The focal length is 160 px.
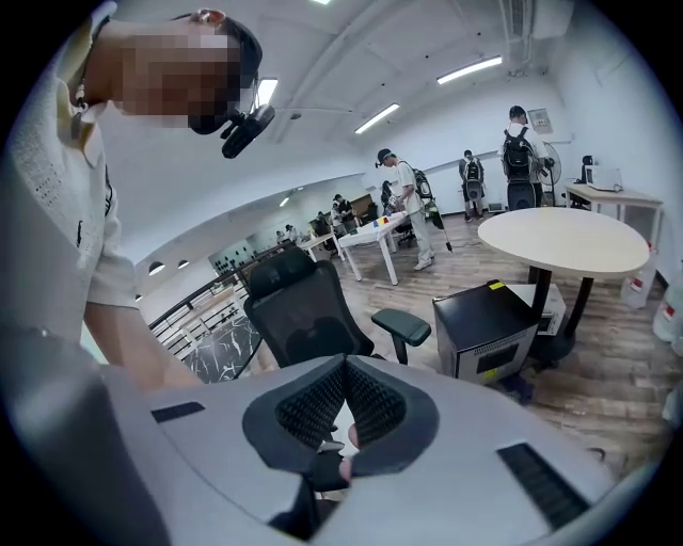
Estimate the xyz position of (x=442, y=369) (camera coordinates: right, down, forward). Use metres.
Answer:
(0.747, 0.725, 0.978)

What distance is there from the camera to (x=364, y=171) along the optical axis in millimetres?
5391

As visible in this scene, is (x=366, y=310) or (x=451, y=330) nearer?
(x=451, y=330)

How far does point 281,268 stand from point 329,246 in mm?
4655

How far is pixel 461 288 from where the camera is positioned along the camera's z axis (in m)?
1.647

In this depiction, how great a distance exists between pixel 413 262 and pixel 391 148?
4.417 meters

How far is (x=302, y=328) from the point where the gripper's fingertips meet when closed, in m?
0.795

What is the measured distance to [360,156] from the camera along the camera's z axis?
5212 mm

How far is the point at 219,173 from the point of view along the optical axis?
2752 millimetres

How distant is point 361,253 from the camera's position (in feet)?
14.719

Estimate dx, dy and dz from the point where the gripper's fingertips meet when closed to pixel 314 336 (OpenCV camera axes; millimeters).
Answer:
(-148, 288, 712)

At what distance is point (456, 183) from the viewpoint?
3.842 meters

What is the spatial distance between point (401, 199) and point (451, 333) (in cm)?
192.9

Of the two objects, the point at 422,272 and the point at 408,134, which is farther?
the point at 408,134

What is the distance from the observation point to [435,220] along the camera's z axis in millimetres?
2087

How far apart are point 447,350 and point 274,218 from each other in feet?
21.054

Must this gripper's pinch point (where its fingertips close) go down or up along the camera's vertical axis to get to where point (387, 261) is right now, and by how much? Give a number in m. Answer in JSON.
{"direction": "up", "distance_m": 0.215}

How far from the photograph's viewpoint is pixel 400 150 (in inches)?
170.35

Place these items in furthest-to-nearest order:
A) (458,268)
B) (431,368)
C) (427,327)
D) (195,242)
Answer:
(195,242), (458,268), (431,368), (427,327)

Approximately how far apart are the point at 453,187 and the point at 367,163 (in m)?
3.212

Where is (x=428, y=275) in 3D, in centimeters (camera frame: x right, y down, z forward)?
(126.5, 3.5, 219.6)

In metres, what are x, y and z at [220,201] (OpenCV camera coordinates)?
(-2.760, -1.631, 2.883)

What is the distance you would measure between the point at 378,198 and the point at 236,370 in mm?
6721

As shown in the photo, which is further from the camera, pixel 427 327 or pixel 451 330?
pixel 451 330

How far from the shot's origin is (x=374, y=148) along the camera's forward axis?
485.5cm

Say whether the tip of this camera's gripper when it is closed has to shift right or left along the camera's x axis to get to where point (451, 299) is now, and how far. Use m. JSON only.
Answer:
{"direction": "right", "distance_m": 0.657}

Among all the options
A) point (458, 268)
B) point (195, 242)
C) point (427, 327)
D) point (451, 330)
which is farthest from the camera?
point (195, 242)
